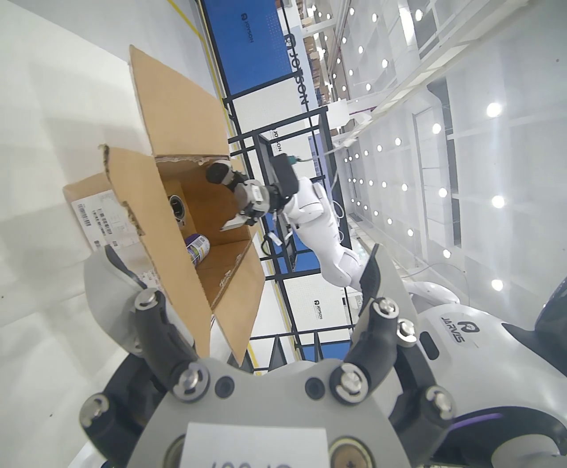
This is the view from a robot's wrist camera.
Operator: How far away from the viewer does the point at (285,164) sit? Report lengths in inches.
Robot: around 13.9 inches
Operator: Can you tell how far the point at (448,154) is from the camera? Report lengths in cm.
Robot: around 411.5 centimetres
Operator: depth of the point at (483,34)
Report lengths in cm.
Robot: around 284.5 centimetres
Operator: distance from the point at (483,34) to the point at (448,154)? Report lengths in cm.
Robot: around 201.5 centimetres
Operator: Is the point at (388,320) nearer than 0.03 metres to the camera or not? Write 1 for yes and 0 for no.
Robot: 0
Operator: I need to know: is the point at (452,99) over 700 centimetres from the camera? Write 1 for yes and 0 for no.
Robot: 0
